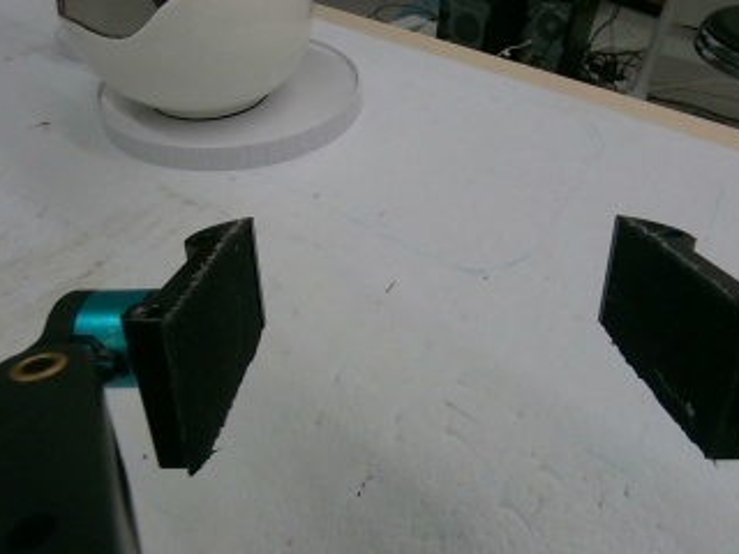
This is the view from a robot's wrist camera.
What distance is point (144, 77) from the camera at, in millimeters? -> That's 257 mm.
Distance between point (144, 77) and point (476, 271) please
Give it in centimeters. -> Somewhere around 19.2 cm.
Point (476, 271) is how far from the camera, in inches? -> 9.1 in, roughly.
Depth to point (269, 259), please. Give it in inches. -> The depth is 9.3 in.
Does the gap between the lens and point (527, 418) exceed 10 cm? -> Yes
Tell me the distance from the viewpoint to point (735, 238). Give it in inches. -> 9.7 in from the camera.
